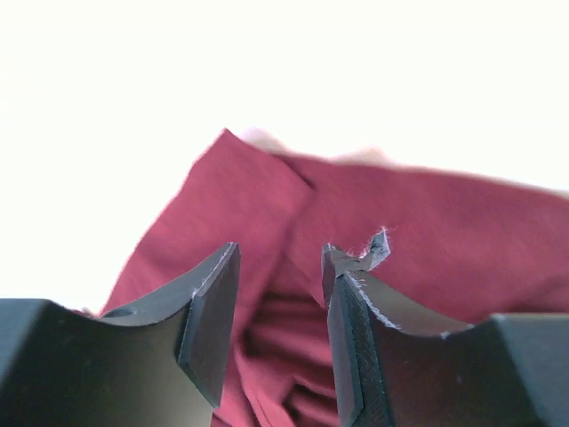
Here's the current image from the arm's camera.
Pixel column 77, row 230 lies at roughly 32.4 cm from the camera.
Pixel column 10, row 108 and pixel column 124, row 252 are 17.7 cm apart.
As the crow flies, pixel column 285, row 23 to pixel column 29, row 67 is 24.2 cm.
The estimated distance from pixel column 77, row 230 to pixel column 205, row 342 is 29.4 cm.
